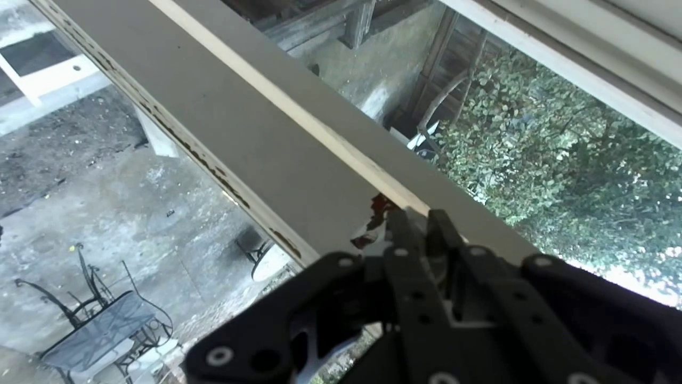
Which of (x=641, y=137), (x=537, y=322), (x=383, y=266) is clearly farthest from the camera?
(x=641, y=137)

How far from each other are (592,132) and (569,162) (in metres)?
0.216

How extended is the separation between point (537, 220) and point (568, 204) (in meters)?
0.236

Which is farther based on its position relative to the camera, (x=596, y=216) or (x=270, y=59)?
(x=596, y=216)

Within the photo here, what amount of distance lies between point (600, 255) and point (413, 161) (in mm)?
2543

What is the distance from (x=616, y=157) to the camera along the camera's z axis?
6.607ft

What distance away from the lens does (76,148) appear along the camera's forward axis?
8.500 feet

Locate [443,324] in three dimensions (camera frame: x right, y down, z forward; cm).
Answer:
(2.2, 2.9, 8.7)

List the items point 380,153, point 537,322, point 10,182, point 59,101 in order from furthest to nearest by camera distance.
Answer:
point 10,182 → point 59,101 → point 380,153 → point 537,322

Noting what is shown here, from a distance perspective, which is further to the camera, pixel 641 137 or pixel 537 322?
pixel 641 137

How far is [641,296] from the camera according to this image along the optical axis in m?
0.104

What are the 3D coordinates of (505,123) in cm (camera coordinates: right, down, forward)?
(96.3, -41.7, 232.5)

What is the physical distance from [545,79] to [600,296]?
90.94 inches

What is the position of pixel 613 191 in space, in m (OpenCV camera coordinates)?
(1.449, -0.012, 2.106)

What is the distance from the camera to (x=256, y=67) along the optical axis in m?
0.336

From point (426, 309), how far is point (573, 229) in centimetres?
267.4

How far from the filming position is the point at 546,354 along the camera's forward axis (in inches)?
2.98

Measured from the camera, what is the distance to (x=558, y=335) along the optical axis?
83 millimetres

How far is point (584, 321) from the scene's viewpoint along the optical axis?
0.347 ft

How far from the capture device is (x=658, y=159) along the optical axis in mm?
1895

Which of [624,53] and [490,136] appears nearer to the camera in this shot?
[624,53]

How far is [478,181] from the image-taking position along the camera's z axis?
2642 millimetres

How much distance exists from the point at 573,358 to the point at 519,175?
101.50 inches
